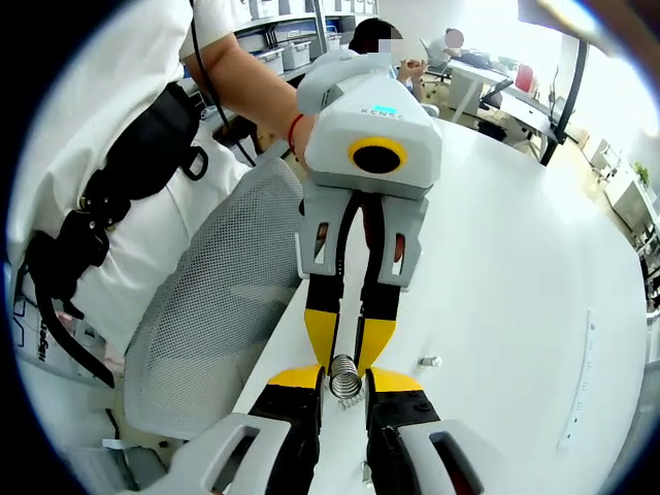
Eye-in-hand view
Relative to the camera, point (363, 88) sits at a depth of 7.8 cm.
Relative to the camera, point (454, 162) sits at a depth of 41.6 cm.
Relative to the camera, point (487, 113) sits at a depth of 179.9 cm.
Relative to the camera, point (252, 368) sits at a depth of 30.4 cm.
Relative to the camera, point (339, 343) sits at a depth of 28.0 cm.
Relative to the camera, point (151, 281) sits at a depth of 15.0 cm.
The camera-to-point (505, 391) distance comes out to 21.0 cm.
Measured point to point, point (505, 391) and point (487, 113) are 307.8 cm apart.
